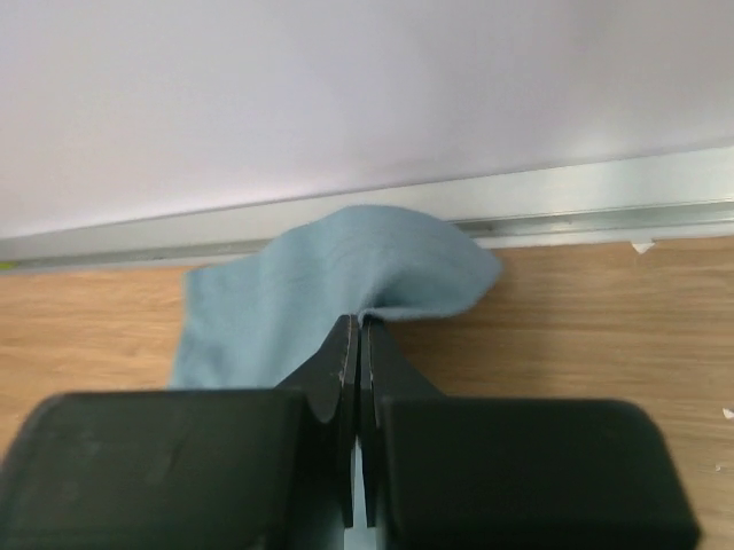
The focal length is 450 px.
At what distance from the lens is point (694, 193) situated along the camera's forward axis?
14.5cm

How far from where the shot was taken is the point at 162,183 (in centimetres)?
24.9

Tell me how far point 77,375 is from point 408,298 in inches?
9.32

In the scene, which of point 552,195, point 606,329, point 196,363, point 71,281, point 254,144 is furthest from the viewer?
point 71,281

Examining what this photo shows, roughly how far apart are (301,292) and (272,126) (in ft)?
0.240

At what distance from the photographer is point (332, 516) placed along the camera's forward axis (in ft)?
0.220

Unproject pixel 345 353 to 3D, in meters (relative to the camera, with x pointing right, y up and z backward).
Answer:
(-0.005, -0.019, -0.107)

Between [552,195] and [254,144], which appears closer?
[552,195]

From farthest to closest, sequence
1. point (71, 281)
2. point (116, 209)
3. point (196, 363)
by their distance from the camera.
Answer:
1. point (71, 281)
2. point (116, 209)
3. point (196, 363)

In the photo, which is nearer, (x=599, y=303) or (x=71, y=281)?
(x=599, y=303)

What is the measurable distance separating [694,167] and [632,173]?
0.058 ft

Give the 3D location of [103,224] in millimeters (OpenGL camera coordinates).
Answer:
(-179, 34, -301)

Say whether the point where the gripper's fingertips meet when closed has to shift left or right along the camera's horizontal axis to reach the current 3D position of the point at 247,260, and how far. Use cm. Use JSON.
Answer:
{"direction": "left", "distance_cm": 5.8}

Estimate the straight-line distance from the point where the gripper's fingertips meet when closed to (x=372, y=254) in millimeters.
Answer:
34

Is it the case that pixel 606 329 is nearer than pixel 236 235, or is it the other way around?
pixel 606 329

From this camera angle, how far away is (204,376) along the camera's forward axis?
0.718 feet

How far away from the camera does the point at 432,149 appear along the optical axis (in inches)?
7.21

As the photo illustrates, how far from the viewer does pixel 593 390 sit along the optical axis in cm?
14.4

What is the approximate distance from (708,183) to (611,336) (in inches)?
2.30

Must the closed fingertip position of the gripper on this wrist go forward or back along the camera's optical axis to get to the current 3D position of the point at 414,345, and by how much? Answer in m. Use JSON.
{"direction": "forward", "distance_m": 0.027}

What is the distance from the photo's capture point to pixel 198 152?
0.719 ft

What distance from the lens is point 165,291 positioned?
255 mm

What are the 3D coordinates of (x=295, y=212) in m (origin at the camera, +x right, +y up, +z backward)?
(-0.037, 0.031, -0.226)

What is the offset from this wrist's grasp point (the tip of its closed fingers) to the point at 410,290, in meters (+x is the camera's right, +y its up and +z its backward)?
(0.018, 0.012, -0.012)

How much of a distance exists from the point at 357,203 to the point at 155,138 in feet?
0.337

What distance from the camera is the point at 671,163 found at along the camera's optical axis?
0.493 feet

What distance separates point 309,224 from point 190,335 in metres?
0.089
